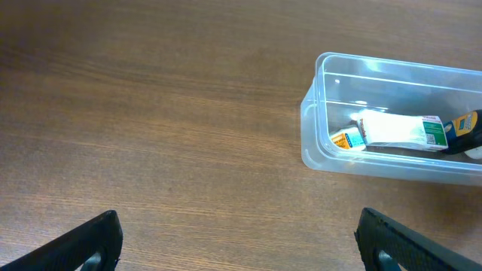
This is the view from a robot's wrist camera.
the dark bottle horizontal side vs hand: right
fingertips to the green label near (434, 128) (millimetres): 388
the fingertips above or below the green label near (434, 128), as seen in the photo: below
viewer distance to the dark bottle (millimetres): 340
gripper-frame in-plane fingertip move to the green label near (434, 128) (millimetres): right by 283 and down by 74
